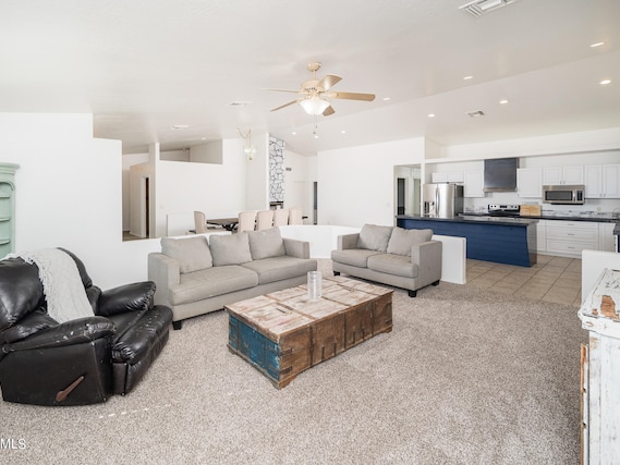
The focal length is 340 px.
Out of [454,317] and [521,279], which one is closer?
[454,317]

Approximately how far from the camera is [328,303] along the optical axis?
9.41 ft

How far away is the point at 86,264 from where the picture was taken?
13.7 ft

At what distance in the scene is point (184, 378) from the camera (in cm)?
238

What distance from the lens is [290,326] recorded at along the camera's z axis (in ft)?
7.86

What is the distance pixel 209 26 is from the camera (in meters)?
2.40

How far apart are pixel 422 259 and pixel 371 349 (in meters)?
1.86

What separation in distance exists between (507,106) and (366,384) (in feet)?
19.3

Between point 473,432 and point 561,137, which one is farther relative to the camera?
point 561,137

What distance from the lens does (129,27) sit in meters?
2.25

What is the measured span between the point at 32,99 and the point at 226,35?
89.0 inches

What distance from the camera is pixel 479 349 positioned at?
2.90 metres

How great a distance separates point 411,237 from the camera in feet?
16.0

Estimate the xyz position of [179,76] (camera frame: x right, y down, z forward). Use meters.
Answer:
(-1.32, -1.57, 3.37)

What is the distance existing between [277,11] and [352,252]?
3.43m

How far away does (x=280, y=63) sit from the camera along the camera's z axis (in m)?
3.36

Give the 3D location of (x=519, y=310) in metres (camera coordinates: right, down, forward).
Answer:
(2.31, 0.87, 3.87)

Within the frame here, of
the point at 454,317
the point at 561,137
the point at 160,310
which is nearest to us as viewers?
the point at 160,310

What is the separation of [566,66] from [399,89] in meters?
2.19

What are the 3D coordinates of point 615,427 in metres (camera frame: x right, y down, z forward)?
(1.08, 0.69, 1.25)

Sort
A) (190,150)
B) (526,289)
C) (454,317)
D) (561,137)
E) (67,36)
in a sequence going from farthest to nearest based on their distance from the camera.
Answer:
(190,150) → (561,137) → (526,289) → (454,317) → (67,36)

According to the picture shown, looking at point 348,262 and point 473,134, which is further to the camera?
point 473,134

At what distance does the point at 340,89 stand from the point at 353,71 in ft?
2.33
